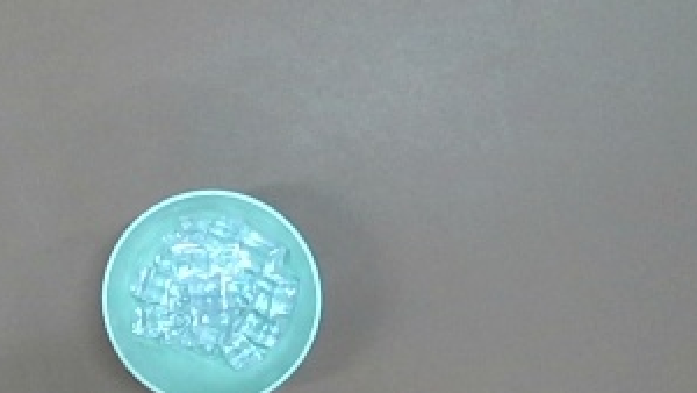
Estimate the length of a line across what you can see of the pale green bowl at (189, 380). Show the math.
True size: about 13.4 cm
Edges: (103, 299), (319, 299)
Size in pixels = 319 - 103 = 216 px
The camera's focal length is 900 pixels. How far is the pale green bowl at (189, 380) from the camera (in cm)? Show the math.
Depth = focal length * true size / size in pixels = 900 * 13.4 / 216 = 55.8 cm
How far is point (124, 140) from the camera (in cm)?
58.8
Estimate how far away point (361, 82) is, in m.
0.579
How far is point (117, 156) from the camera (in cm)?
58.9
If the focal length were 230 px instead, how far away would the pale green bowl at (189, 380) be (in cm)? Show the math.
Depth = focal length * true size / size in pixels = 230 * 13.4 / 216 = 14.3 cm
